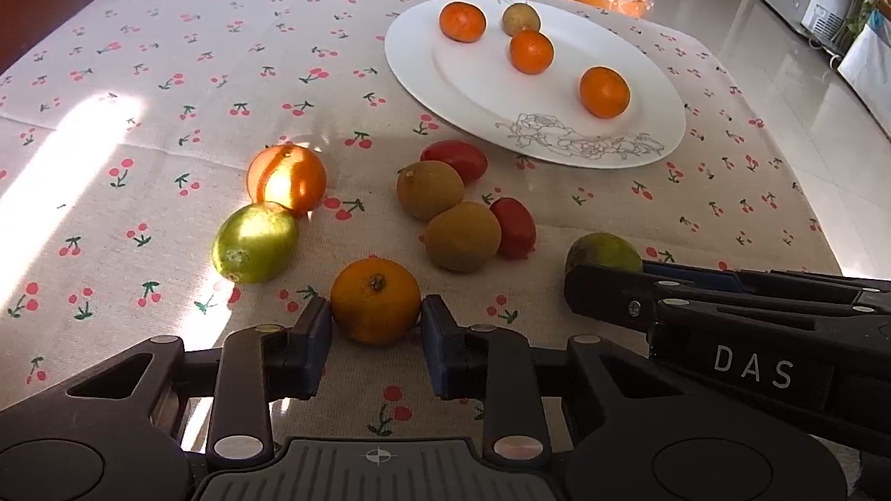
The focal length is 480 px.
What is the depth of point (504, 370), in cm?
8.5
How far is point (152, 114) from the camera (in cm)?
24.0
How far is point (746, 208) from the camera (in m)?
0.235
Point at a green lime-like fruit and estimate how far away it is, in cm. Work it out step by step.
Location: (256, 242)
Edges: (213, 243), (297, 243)
Size in pixels = 297 - 213 = 84 px
Physical size ≈ 3.1 cm
Depth = focal length × physical size / size in pixels = 480 × 3.1 / 84 = 17.7 cm
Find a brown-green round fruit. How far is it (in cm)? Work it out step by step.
Location: (462, 237)
Edges: (430, 257), (497, 221)
Size in pixels = √((497 - 430)² + (257 - 221)²) = 76 px
Physical size ≈ 3.0 cm
Depth = focal length × physical size / size in pixels = 480 × 3.0 / 76 = 18.9 cm
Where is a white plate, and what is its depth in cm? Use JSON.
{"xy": [469, 84], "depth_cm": 28.2}
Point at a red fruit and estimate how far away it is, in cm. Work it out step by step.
Location: (515, 219)
Edges: (509, 197), (520, 258)
Size in pixels = √((520 - 509)² + (258 - 197)²) = 62 px
Physical size ≈ 2.7 cm
Depth = focal length × physical size / size in pixels = 480 × 2.7 / 62 = 20.9 cm
